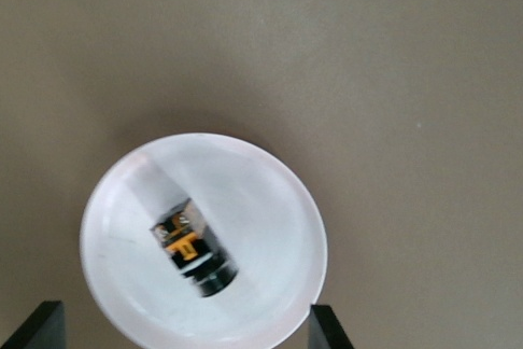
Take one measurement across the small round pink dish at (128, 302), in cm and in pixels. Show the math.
Actual span ≈ 18.4 cm
Opposite edges: (81, 249), (327, 249)
Apparent span = 327 - 81 = 246 px
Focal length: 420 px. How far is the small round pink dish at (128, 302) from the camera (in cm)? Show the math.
Depth = focal length · actual span / apparent span = 420 · 18.4 / 246 = 31.4 cm
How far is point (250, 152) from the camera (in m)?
0.296
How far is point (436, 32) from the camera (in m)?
0.283
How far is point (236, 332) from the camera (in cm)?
32.7
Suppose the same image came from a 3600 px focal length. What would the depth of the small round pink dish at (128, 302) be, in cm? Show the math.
Depth = focal length · actual span / apparent span = 3600 · 18.4 / 246 = 269.3 cm
